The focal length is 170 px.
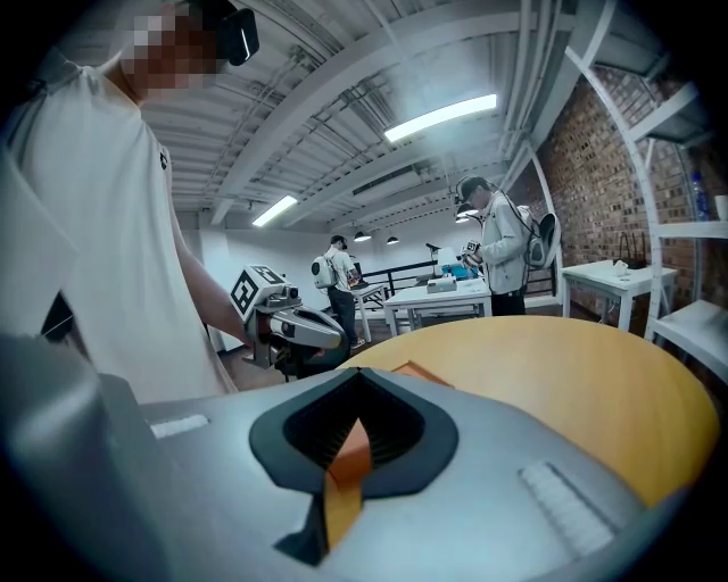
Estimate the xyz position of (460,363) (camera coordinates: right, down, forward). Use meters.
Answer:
(0.280, 0.222, 0.438)

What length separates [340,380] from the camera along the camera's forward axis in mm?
88

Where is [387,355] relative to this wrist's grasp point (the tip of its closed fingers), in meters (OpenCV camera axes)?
(0.093, 0.199, 0.498)

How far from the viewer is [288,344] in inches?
9.79

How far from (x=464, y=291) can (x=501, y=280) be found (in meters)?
0.282

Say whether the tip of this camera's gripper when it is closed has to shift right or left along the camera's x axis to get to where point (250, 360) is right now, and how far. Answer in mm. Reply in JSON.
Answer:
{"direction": "left", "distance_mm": 180}

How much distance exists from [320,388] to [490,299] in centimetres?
126.8

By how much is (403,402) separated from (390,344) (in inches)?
25.35

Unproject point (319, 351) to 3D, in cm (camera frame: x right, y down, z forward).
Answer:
(-6.9, 10.0, 25.0)

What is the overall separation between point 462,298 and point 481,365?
2.618 feet

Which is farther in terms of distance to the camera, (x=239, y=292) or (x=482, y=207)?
(x=482, y=207)

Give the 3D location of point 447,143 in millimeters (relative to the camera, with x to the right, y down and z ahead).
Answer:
(1301, -2233, 2043)

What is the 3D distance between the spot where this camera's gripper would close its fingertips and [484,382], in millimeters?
415

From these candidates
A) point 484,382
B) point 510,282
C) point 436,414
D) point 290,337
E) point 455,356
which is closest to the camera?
point 436,414

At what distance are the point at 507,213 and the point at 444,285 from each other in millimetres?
708

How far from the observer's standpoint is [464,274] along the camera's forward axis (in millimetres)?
1660

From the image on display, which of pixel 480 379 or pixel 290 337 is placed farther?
pixel 480 379

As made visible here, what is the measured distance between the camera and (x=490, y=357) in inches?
16.20

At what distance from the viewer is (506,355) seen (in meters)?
0.392

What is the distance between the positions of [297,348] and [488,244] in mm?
1257

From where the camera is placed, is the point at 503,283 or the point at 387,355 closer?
the point at 387,355

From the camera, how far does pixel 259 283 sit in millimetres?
219

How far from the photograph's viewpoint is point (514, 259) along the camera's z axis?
86.6 centimetres

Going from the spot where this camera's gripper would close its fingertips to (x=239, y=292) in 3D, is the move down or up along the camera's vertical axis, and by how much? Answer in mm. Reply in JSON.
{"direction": "up", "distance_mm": 45}

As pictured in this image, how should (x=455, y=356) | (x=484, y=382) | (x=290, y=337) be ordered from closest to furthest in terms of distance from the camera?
(x=290, y=337)
(x=484, y=382)
(x=455, y=356)

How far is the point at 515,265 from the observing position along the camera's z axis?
0.866m

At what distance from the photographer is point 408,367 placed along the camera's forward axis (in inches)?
14.45
